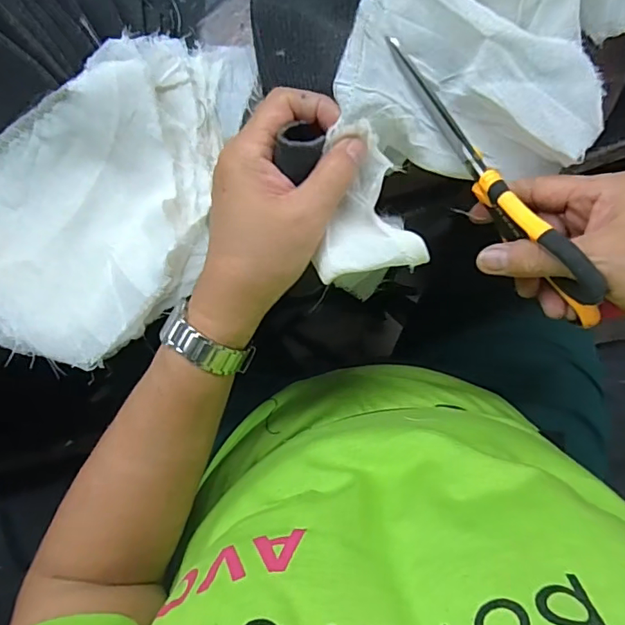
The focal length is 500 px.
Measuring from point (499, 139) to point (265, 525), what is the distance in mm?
266

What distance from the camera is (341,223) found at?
10.88 inches

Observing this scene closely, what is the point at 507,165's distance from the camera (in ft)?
1.060

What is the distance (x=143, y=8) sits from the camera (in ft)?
1.079

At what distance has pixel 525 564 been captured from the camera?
0.204 metres

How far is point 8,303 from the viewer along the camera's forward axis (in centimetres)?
32.7

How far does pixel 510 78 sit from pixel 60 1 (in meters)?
0.268

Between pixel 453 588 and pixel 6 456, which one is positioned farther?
pixel 6 456

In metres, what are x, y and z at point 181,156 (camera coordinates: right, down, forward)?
(-0.090, -0.106, 0.334)

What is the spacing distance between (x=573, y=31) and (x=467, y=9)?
0.062 m

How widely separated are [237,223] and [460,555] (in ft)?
0.613

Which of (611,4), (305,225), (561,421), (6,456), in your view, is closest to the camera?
(305,225)

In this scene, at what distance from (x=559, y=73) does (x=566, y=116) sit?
0.98 inches

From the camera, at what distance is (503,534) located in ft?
0.715

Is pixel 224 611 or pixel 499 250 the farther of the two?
pixel 499 250

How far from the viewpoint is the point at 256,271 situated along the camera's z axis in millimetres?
254

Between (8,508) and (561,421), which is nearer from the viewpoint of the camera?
(561,421)

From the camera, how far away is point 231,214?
260mm

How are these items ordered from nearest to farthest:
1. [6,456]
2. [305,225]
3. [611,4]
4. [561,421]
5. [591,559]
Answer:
[591,559], [305,225], [611,4], [561,421], [6,456]

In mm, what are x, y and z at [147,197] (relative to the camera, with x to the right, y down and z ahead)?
(-114, -79, 334)

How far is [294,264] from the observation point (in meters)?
0.262

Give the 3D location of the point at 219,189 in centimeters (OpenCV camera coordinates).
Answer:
(-5.1, -6.7, 26.7)

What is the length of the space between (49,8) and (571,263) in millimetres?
328
